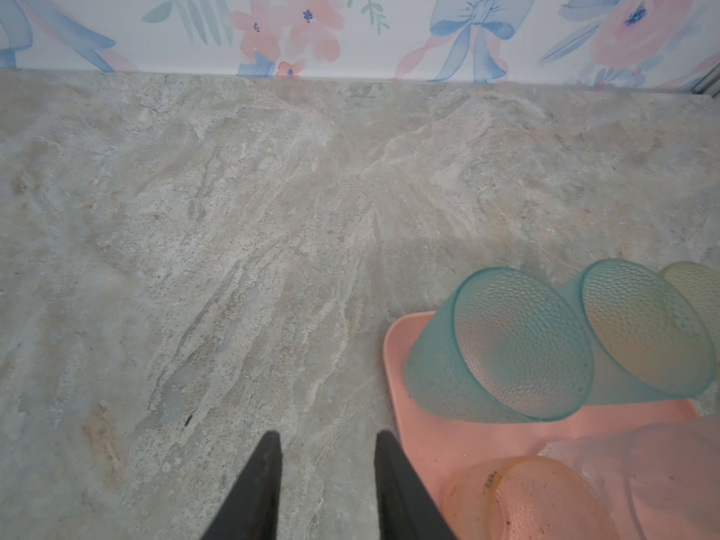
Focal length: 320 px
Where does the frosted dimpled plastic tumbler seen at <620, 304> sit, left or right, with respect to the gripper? Right
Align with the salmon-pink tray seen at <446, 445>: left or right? Right
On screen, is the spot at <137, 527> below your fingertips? Yes
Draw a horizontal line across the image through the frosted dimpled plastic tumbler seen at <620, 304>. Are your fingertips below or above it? Below
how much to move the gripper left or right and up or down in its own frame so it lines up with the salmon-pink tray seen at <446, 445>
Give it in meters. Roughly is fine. 0.09 m right; 0.14 m down
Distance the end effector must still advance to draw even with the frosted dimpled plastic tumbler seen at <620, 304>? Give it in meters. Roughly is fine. Around 0.10 m
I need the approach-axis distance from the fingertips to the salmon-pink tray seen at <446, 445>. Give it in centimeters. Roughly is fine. Around 10 cm
